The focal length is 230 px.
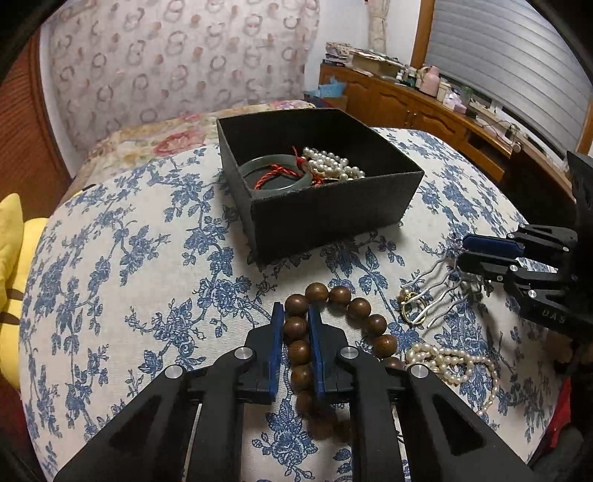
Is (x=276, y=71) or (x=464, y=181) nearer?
(x=464, y=181)

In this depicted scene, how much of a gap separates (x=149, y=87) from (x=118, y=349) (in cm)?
202.0

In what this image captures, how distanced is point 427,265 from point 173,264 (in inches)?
7.65

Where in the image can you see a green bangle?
[276, 177]

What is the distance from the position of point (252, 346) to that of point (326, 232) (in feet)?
0.299

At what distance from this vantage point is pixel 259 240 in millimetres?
129

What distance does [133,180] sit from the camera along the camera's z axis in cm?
20.4

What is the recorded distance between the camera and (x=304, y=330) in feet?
0.386

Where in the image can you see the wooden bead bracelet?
[356,308]

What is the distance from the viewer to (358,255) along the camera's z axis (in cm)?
16.2

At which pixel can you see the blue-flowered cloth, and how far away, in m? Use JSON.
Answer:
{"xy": [122, 260], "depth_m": 0.143}

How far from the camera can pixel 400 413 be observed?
0.060 m

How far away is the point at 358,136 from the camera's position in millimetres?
195

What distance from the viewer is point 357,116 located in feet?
5.137

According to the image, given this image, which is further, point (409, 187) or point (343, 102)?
point (343, 102)

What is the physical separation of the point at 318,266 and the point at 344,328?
1.82 inches

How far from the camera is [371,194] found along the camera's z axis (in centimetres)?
13.7

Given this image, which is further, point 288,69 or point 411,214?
point 288,69

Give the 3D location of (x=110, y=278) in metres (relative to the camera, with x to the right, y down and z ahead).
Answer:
(-0.143, 0.020, 0.132)

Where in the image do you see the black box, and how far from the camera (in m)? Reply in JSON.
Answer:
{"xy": [326, 211], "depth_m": 0.133}

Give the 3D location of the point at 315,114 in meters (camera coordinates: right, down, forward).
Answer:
(0.020, -0.141, 0.201)
